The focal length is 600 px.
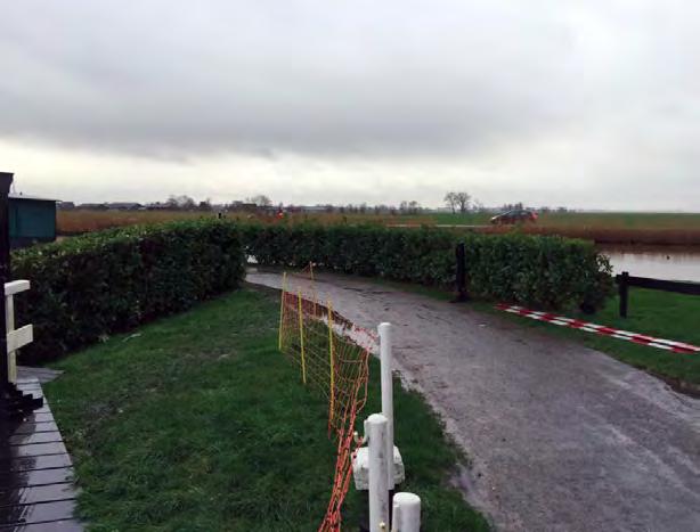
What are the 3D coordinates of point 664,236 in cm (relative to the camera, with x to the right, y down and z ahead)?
(1996, -188, 3812)

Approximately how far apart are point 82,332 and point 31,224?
775 centimetres

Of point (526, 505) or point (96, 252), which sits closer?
point (526, 505)

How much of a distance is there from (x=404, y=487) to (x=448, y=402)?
6.97 feet

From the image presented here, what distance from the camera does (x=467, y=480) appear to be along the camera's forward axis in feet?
15.1

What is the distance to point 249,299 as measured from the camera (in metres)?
12.6

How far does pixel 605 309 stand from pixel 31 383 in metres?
9.89

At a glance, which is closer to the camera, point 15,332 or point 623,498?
point 623,498

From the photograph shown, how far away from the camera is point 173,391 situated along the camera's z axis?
6.55m

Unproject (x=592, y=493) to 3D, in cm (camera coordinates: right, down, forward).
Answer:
(178, 168, 441)

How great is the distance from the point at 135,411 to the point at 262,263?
51.1ft

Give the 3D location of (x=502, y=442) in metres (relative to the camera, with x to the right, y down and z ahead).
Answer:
(1.34, 1.56, 5.30)

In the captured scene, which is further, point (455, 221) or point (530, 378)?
point (455, 221)

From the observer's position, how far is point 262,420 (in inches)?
211

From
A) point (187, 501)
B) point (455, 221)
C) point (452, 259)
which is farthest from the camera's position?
point (455, 221)

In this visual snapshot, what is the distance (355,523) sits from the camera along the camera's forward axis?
3.88 metres

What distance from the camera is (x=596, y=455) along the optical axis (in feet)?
16.5

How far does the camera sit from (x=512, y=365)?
306 inches

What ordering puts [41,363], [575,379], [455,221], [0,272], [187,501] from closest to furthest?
[187,501], [0,272], [575,379], [41,363], [455,221]

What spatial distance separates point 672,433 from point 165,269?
9084 millimetres

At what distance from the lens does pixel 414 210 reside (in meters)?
63.1

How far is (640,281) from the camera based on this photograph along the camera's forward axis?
1027 centimetres

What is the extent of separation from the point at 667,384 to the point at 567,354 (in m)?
1.47
